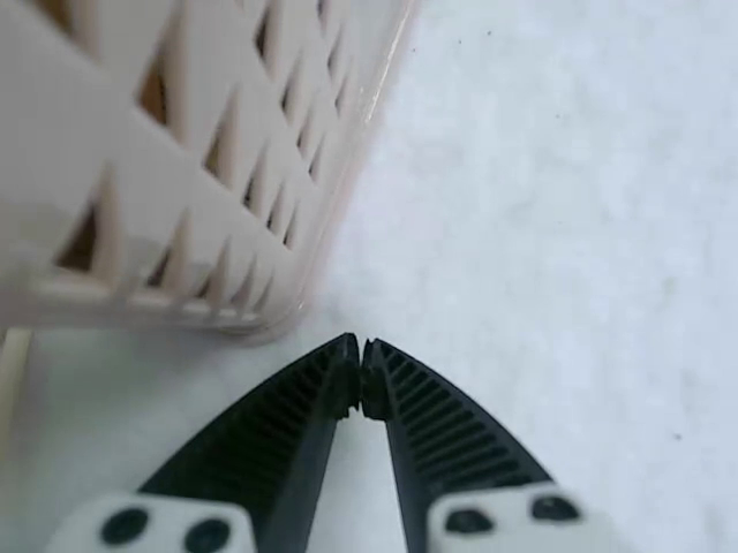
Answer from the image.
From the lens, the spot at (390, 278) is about 0.144 metres away.
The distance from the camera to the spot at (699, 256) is 0.149 metres.
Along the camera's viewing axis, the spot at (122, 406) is 0.138 metres out.
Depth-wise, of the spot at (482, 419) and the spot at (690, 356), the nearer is the spot at (482, 419).
